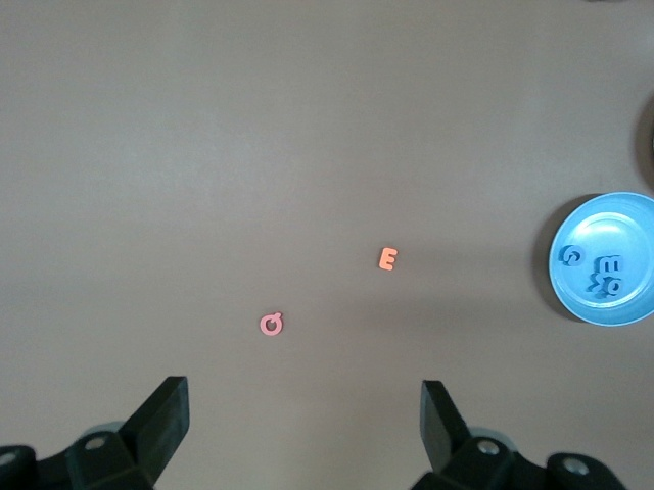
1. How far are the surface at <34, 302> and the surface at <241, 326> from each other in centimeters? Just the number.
32.1
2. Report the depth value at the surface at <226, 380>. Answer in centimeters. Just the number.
61.9
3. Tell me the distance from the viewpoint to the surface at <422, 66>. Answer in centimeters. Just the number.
56.8
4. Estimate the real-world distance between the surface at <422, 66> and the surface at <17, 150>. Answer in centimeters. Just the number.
60.5
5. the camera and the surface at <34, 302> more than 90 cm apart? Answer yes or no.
no
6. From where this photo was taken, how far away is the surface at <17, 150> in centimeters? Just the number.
57.8
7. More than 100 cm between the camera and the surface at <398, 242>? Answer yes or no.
no
